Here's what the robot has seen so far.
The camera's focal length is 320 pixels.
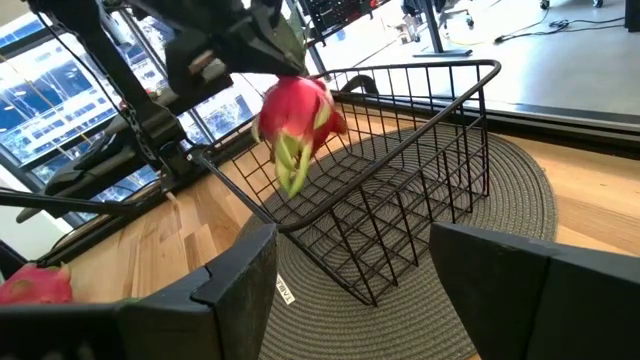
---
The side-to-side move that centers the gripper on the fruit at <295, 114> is 0.042 metres left.
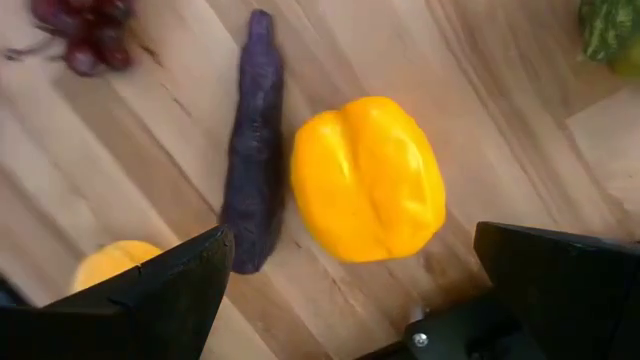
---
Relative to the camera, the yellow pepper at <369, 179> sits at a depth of 0.145 metres.
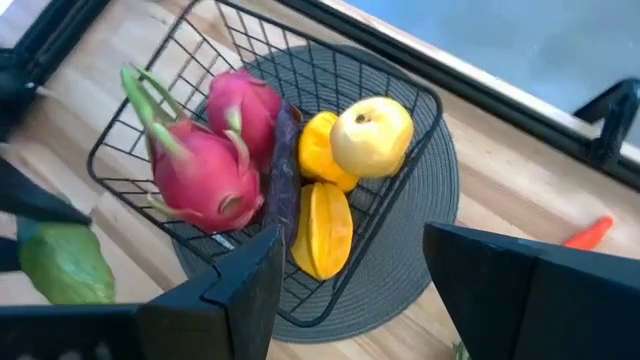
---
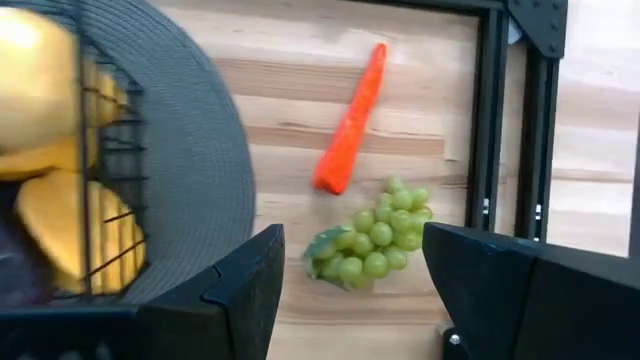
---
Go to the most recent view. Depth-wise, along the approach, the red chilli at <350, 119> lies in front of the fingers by 0.201 metres.
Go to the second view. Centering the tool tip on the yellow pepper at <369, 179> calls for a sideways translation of 0.009 metres right.
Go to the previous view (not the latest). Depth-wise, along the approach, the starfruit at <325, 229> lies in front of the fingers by 0.197 metres.
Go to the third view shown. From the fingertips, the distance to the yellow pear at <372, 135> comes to 0.175 metres.
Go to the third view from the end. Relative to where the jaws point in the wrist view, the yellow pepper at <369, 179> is 0.006 metres up.
